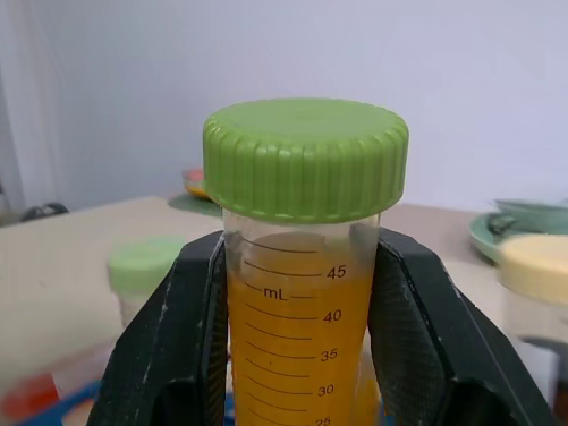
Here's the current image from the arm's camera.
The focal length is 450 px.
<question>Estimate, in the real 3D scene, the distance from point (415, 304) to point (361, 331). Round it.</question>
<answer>2 cm</answer>
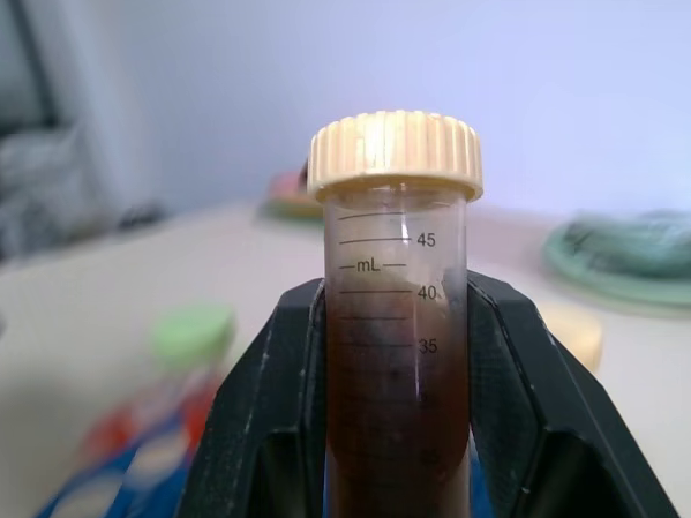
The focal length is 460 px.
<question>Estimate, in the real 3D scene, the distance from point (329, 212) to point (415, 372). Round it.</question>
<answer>3 cm</answer>
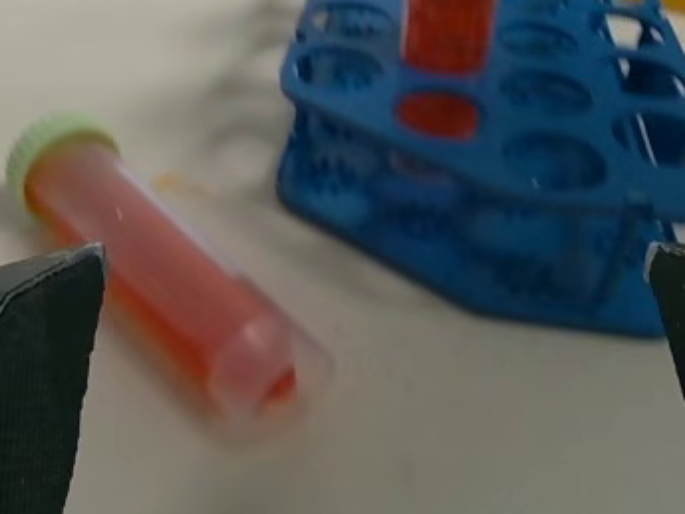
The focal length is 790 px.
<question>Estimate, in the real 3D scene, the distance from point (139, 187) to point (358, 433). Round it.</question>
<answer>9 cm</answer>
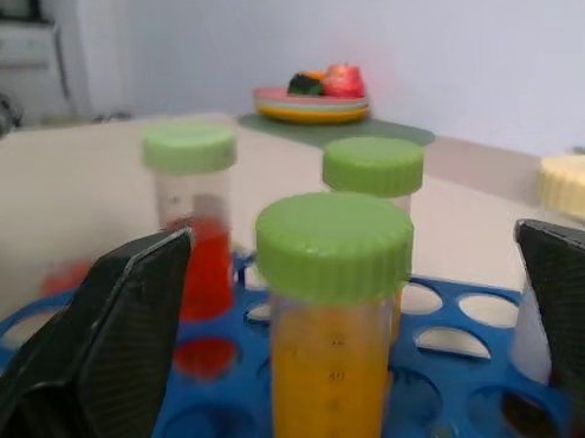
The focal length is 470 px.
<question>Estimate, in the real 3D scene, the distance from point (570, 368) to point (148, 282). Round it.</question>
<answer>7 cm</answer>
